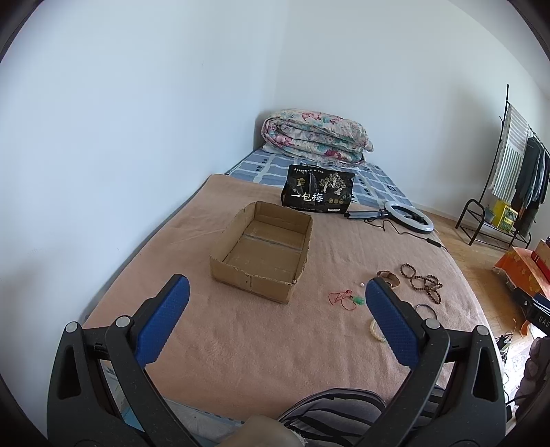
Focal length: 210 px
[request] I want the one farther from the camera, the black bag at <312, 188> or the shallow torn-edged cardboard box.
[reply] black bag
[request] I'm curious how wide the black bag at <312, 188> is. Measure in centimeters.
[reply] 15.0
